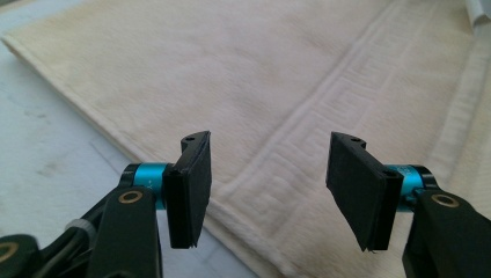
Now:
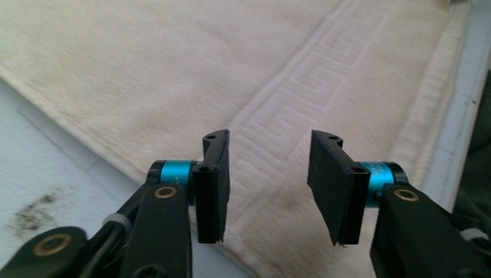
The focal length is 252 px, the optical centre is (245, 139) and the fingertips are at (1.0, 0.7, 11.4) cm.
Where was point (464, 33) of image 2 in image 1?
out of view
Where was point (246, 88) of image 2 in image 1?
[280, 111]
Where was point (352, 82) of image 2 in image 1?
[380, 106]
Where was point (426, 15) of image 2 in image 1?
[450, 39]
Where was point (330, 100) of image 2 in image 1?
[359, 123]
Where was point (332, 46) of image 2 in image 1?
[360, 72]
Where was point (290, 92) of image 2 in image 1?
[320, 115]
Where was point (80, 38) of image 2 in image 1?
[136, 69]
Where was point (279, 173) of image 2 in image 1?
[311, 191]
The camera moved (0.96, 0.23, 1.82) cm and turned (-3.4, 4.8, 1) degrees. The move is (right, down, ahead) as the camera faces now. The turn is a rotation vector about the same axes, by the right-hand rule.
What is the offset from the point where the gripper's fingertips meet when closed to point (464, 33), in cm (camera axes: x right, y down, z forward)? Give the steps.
Same point in image 1: out of view, so can't triangulate
Depth ≈ 22.5 cm
Right of the camera ≈ 19.7 cm
Down from the camera ≈ -9.6 cm
From the fingertips = (right, down, depth) − fingertips = (19.7, -9.6, 22.5) − (1.0, 0.7, 11.4) = (18.7, -10.3, 11.1) cm
If I closed now, would that point be between the fingertips? no
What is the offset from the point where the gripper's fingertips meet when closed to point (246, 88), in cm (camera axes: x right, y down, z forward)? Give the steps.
Same point in image 1: (280, 111)
Lens distortion: small
Corrected for the turn = (280, 111) rotated by (3.4, -4.8, -1) degrees = (258, 96)
Disparity in x = 258 − 246 = 12 px
Pixels from centre = 258 − 245 = 13 px
Depth = (focal length × move right − pixels from centre × move ahead) / disparity = (252 × 0.96 − 13 × 1.82) / 12 = (241.92 − 23.66) / 12 = 218.26 / 12 = 18.2 cm
Right of the camera = (x − centre x) × depth / focal length = (246 − 245) × 18.2 / 252 = 0.1 cm
Down from the camera = (y − centre y) × depth / focal length = (88 − 139) × 18.2 / 252 = -3.7 cm
From the fingertips = (right, down, depth) − fingertips = (0.1, -3.7, 18.2) − (1.0, 0.7, 11.4) = (-0.9, -4.4, 6.8) cm
If I closed now, would that point be between the fingertips? no
